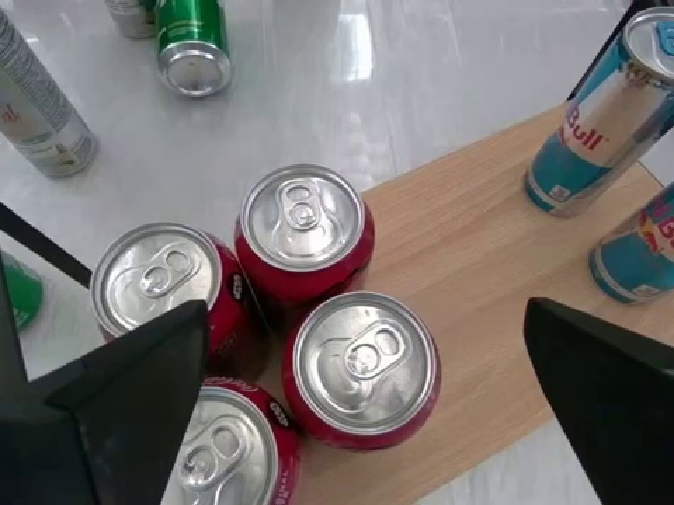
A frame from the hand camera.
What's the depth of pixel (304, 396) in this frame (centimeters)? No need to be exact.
17
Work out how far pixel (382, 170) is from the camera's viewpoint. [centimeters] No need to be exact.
41
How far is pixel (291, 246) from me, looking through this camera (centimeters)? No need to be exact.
19
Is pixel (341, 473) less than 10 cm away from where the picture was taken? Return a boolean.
false
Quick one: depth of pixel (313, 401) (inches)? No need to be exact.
7
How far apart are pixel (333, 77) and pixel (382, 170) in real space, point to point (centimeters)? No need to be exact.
12
